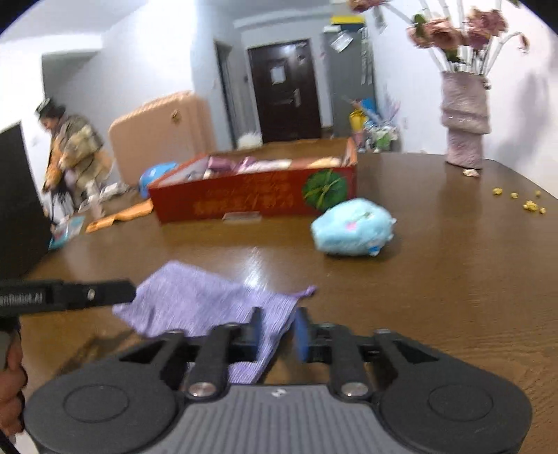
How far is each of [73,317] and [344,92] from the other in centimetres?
307.7

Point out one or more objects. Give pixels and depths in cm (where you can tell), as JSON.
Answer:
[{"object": "person", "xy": [73, 150]}, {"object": "pouch", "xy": [195, 300], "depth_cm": 20.1}, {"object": "blue plush toy", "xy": [352, 227], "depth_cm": 23.6}, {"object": "red cardboard box", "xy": [244, 199], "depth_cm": 34.5}]

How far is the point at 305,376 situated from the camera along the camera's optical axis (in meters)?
0.15

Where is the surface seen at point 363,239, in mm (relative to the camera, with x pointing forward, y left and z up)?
(231, -77, 12)

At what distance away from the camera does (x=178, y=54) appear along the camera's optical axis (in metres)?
2.03

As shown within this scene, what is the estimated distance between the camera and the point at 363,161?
0.56 m

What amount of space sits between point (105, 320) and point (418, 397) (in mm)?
271

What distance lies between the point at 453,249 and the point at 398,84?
1963mm

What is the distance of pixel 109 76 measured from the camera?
2146mm

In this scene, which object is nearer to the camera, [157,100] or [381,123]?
[157,100]

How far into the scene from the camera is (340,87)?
7.988 ft

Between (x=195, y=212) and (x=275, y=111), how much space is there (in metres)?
4.48

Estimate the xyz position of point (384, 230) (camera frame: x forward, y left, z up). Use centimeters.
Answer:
(23.4, -10.0, 2.1)

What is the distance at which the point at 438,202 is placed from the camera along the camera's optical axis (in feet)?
1.09

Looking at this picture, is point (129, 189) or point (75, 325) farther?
point (129, 189)

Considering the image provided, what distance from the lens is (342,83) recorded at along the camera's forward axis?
240.3 centimetres

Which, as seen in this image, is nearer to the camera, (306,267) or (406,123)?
(306,267)

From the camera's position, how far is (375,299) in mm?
199
